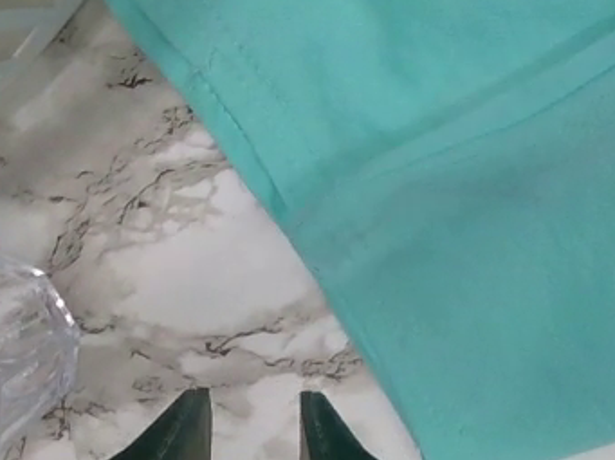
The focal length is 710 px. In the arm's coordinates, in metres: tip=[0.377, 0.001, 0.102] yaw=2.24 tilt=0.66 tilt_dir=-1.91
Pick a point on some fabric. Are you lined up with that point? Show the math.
Fabric: pixel (538, 110)
Going straight down, the gripper lands at: (362, 296)
Error right in the picture ~ 0.047 m
Error up in the picture ~ 0.057 m
Picture right, in the arm's axes = (cos(yaw), sin(yaw)) = (cos(2.24), sin(2.24)) = (-0.620, 0.784)
Picture up, in the arm's axes = (-sin(yaw), cos(yaw)) = (-0.784, -0.620)
Move = error right * picture right + error up * picture up = 0.047 * (-0.620, 0.784) + 0.057 * (-0.784, -0.620) = (-0.074, 0.002) m
Target = tip + move = (0.377, 0.001) + (-0.074, 0.002) = (0.303, 0.003) m
Distance to move = sqrt((-0.074)**2 + 0.002**2) = 0.074 m
Lined up (within 0.02 m)? 0.074 >= 0.02, so no
